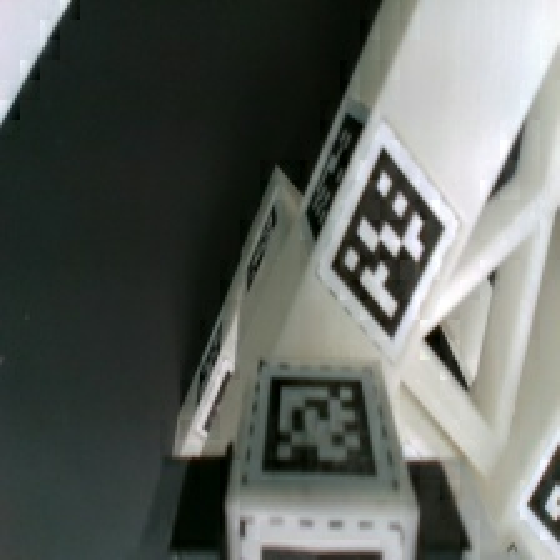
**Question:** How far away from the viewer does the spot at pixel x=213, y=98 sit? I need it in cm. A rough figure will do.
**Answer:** 18 centimeters

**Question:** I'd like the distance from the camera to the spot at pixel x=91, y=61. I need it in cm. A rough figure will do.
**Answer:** 18 centimeters

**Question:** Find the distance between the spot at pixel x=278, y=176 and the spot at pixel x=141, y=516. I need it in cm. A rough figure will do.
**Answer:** 13 centimeters

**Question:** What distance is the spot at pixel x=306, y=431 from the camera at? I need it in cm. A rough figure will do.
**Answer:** 7 centimeters

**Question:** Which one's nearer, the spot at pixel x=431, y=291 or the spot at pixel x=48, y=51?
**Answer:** The spot at pixel x=431, y=291

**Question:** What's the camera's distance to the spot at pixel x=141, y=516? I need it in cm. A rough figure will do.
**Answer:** 22 centimeters

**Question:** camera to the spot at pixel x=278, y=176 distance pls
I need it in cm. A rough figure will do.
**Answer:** 18 centimeters

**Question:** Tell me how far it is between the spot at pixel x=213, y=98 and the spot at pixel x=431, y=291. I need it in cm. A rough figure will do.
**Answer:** 12 centimeters

